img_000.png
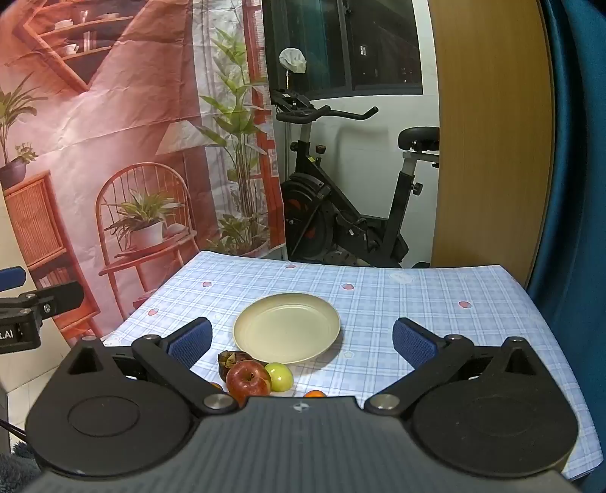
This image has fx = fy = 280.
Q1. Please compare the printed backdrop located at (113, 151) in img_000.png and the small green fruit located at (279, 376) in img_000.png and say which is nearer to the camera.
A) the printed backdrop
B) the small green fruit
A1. B

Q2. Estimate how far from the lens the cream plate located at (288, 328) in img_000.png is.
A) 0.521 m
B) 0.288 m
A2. A

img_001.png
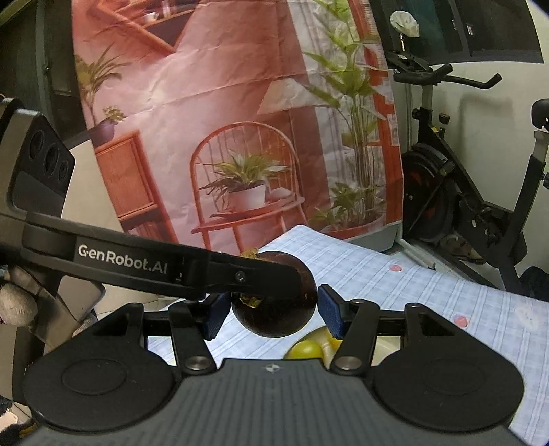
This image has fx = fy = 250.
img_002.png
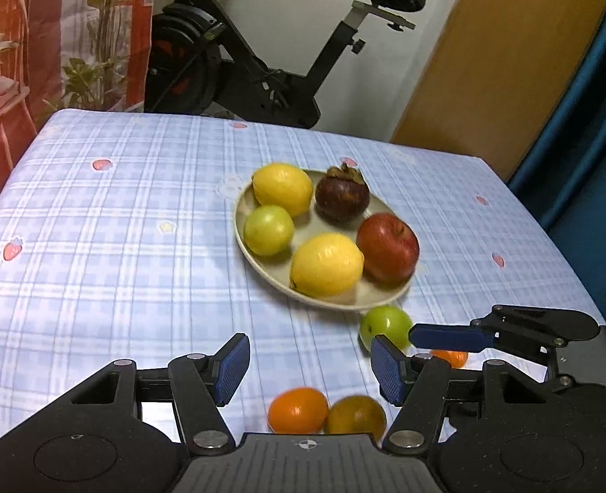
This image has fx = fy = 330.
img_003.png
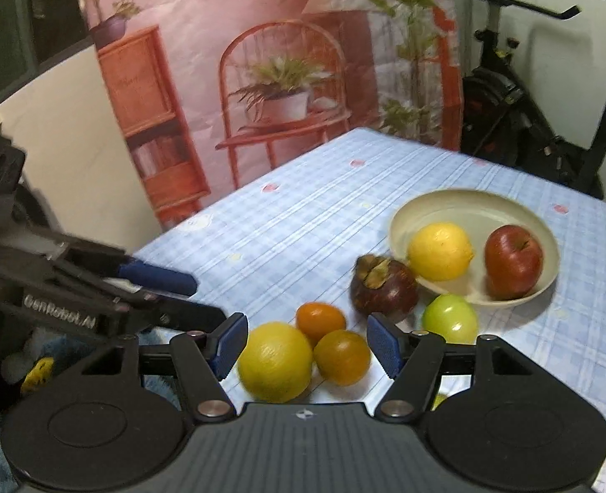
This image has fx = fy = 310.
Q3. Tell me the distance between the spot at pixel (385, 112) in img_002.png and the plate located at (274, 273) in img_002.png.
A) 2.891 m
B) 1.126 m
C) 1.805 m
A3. B

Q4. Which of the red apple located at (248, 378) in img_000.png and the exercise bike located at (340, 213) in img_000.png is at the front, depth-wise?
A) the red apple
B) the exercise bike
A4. A

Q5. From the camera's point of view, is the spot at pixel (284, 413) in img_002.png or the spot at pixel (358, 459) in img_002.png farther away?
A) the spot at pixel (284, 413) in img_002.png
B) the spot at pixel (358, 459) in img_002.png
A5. A

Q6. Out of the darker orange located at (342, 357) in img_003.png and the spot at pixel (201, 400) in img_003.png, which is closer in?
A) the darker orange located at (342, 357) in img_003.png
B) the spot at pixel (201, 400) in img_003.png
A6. B

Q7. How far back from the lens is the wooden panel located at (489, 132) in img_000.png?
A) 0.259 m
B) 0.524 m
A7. B

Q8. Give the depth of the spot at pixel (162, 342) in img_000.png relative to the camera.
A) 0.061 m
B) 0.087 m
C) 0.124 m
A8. B

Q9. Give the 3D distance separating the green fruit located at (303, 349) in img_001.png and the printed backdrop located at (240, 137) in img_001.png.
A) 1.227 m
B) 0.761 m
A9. B

